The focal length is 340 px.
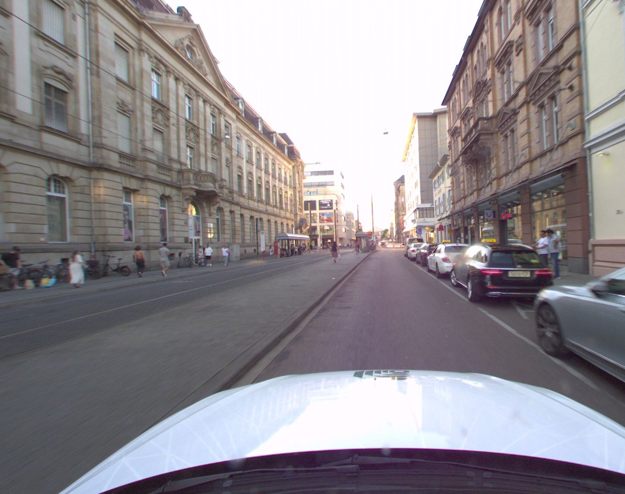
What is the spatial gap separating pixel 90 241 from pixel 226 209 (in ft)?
52.5

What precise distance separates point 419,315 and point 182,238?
25833 millimetres

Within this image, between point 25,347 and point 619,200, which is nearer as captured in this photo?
point 25,347

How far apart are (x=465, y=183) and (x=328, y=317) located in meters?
24.5

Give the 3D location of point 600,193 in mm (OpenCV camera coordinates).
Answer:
(9409, -1711, 9600)

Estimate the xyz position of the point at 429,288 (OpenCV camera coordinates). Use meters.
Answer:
(3.90, 1.37, 10.77)

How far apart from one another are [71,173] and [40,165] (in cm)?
169

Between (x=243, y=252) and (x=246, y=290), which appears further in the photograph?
(x=243, y=252)

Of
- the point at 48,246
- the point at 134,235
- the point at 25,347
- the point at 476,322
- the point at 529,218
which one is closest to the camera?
the point at 476,322

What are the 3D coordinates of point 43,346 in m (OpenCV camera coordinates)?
(-4.17, 1.56, 6.44)

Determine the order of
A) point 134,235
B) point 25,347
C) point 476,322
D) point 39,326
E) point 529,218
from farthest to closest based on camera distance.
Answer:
point 134,235
point 529,218
point 39,326
point 25,347
point 476,322

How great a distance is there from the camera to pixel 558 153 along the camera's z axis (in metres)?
12.2

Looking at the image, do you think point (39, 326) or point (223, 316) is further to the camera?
point (39, 326)

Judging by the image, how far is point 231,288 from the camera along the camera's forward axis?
13.1 meters

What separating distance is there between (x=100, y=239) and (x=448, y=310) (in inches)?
847

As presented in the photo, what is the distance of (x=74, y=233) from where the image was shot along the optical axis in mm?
21768

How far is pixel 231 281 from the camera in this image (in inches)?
632

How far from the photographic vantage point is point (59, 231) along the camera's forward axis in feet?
71.5

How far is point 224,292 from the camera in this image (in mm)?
11014

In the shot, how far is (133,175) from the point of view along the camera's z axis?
2471 cm

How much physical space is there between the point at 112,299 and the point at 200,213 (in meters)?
21.6

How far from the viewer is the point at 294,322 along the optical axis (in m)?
6.54

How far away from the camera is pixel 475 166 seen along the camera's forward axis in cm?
2333
